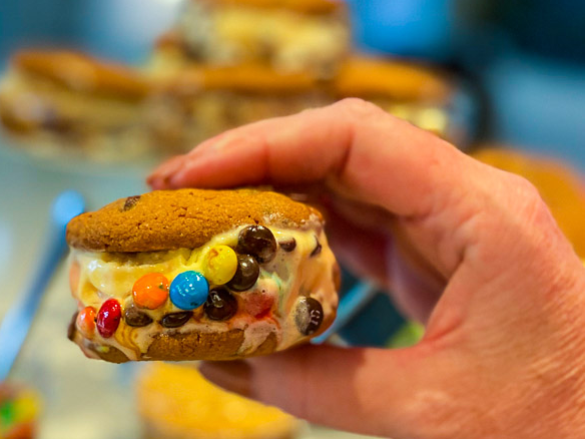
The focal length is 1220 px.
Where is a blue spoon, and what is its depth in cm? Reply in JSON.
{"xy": [32, 291], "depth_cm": 50.6}
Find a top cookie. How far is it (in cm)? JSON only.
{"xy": [183, 220], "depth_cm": 31.8}
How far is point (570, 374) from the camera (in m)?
0.343
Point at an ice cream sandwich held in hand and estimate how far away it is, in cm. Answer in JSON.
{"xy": [200, 275], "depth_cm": 31.5}
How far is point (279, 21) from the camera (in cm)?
65.4
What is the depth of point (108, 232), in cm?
32.2
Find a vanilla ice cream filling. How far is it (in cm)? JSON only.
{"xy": [251, 303], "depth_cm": 32.3}
